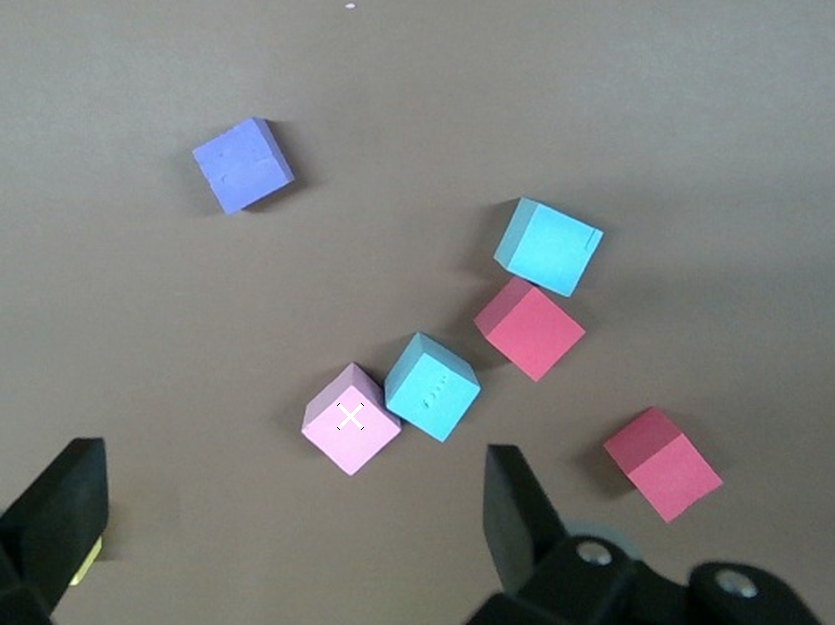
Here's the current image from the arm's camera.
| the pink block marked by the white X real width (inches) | 3 |
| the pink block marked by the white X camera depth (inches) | 22 |
